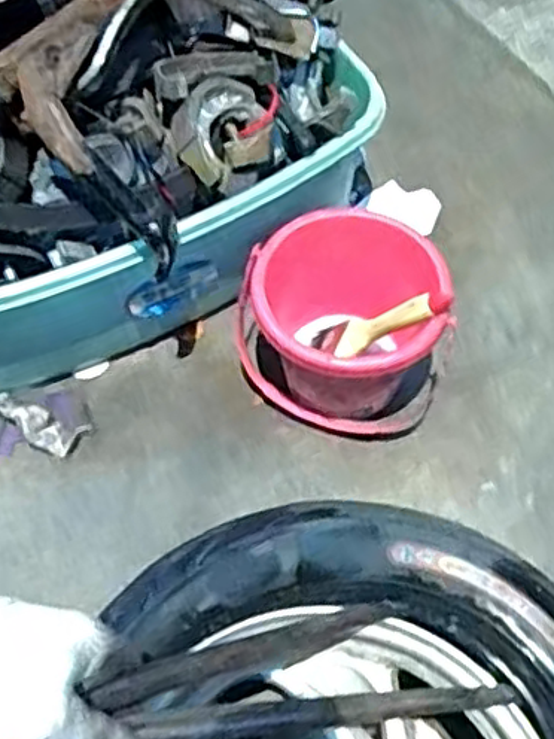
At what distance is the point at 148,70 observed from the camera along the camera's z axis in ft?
2.142

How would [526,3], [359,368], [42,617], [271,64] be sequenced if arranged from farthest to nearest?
[526,3] > [271,64] > [359,368] > [42,617]

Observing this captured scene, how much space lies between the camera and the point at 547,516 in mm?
667

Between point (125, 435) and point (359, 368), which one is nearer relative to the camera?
point (359, 368)

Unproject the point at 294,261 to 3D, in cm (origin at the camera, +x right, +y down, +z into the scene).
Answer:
(1.5, -8.9, 69.1)

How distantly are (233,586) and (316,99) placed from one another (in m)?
0.430

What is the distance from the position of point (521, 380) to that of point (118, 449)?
360mm

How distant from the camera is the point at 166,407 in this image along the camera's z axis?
28.94 inches

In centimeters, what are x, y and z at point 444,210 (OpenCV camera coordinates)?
(17.4, -16.4, 85.2)

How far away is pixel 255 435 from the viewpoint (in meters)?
0.724

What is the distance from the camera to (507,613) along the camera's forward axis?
1.485ft

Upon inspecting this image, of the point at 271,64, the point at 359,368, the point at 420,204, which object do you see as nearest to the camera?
the point at 359,368

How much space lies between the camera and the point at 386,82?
3.084 feet

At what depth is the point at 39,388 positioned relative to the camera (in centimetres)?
74.4

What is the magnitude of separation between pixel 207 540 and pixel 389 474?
0.224 m

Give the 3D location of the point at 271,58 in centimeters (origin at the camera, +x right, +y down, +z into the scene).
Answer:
(-0.3, -25.1, 68.1)

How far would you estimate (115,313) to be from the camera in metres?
0.686

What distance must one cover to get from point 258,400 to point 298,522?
24.2 centimetres

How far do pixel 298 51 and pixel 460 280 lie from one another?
0.260 m

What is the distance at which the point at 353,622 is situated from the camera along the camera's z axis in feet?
1.573

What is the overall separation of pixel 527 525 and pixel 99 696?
42.9cm

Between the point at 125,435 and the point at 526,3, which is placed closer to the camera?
the point at 125,435
